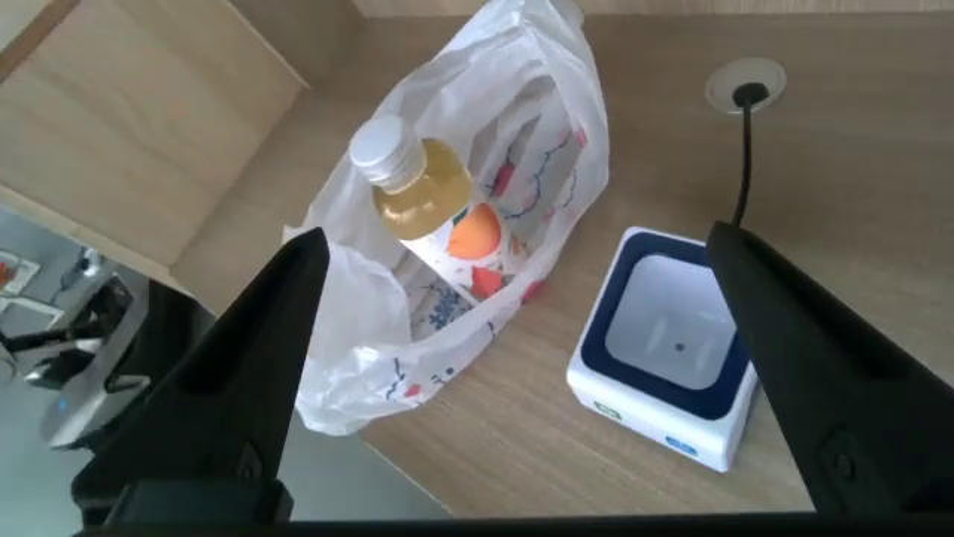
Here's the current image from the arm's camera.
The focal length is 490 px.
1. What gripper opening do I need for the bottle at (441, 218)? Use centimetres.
5.9cm
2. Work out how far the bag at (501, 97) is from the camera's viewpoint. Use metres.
0.470m
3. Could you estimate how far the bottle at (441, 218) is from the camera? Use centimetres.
30.3cm
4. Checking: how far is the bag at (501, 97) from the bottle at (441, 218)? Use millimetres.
219mm
